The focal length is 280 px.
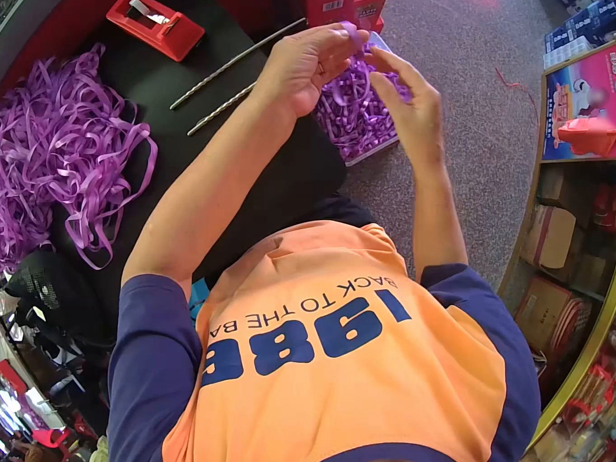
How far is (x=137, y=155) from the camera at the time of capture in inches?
14.25

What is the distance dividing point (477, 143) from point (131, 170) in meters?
1.348

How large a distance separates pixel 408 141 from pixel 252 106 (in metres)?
0.166

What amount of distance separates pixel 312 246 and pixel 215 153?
0.725ft

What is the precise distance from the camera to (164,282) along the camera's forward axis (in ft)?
0.806

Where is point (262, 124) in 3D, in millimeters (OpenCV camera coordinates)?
(-39, -95, 233)

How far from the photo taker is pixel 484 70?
1046 mm

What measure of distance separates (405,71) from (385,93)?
0.117ft

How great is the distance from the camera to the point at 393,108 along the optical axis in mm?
259

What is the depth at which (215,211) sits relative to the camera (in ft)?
0.840

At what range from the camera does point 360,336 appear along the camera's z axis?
22.4 cm

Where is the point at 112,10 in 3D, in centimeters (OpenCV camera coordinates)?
(-27.8, -32.9, 23.3)

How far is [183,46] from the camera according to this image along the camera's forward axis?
282mm

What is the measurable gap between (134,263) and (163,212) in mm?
67

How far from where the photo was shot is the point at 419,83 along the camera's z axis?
9.58 inches

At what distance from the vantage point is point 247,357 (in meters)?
0.214

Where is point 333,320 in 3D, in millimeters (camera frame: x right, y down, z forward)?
(25, 83, 248)

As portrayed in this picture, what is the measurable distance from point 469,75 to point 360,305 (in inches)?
54.20
